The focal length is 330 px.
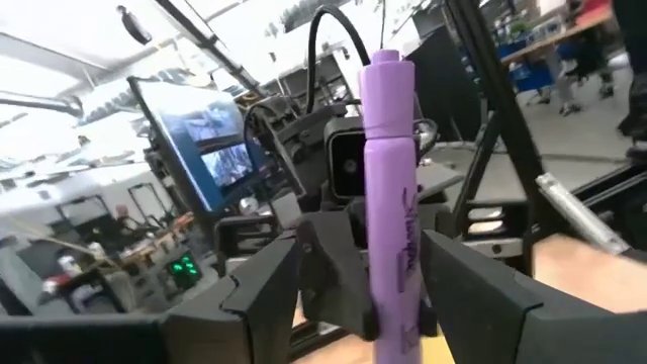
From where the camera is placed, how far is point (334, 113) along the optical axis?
0.867ft

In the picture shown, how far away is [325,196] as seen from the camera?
0.803 ft

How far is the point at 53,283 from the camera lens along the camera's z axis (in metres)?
3.414

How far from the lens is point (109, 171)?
14.663 feet

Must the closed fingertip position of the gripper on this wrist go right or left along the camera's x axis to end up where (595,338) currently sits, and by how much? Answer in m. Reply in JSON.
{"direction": "right", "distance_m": 0.026}

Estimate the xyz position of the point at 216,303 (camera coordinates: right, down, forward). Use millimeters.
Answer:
(-21, 22, 61)

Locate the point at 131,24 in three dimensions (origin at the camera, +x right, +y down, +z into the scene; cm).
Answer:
(-190.0, -157.0, 316.7)

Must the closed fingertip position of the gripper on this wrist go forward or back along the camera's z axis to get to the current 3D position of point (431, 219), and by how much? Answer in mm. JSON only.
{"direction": "forward", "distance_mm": 60}

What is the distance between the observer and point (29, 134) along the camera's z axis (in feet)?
13.063

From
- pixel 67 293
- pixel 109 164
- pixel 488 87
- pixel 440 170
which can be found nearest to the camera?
pixel 488 87

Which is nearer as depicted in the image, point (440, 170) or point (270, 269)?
point (270, 269)

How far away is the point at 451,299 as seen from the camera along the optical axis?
0.084 metres

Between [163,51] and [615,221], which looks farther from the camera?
[163,51]

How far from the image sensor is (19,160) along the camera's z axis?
12.536 feet

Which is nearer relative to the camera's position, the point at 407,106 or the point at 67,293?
the point at 407,106

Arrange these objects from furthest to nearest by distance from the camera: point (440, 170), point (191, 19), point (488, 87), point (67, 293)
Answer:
1. point (67, 293)
2. point (191, 19)
3. point (440, 170)
4. point (488, 87)

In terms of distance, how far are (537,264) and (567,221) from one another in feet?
0.312

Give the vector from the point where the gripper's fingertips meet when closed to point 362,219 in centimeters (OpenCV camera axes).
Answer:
(1.1, 0.1, 8.5)

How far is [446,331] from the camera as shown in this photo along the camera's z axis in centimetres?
8.7

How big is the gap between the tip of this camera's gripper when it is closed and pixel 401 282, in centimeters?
2.0

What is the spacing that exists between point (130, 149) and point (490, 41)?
509.2cm

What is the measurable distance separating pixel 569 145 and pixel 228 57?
344.0 cm

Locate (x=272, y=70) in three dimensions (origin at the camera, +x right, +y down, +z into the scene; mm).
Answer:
(-753, -1611, 4573)

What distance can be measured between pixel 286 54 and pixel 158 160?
13.047ft

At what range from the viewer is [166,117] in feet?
3.021

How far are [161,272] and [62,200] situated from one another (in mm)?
1453

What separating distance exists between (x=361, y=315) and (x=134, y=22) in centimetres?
396.0
